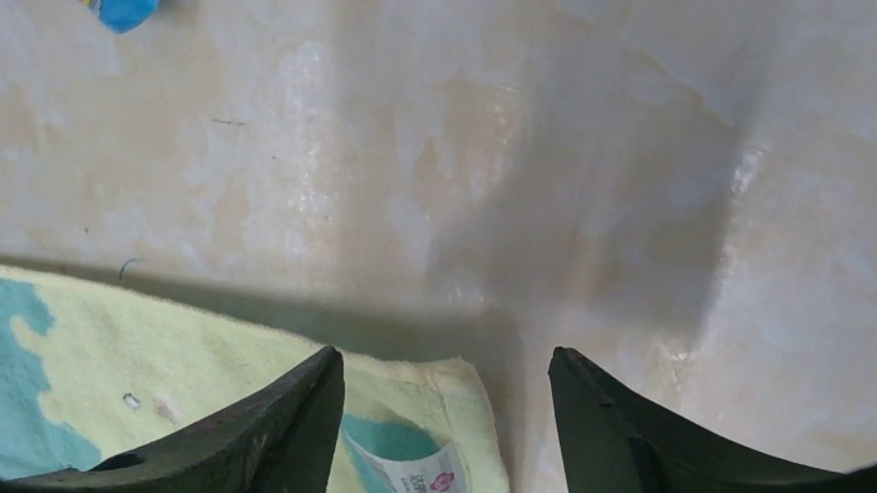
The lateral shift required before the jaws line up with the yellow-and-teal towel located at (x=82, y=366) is 18.0 centimeters to the left.
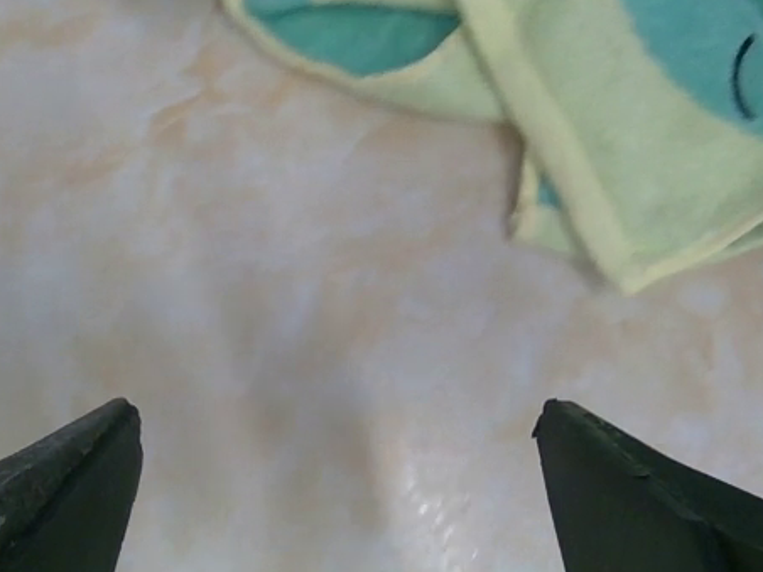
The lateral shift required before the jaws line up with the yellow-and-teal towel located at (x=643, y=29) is 10.4 centimeters to the right.
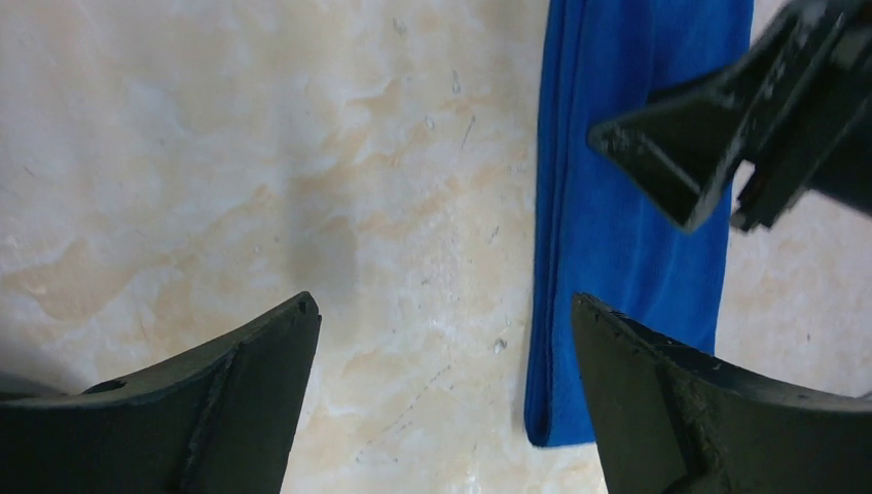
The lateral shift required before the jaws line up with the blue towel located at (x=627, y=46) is 10.8 centimeters to the right.
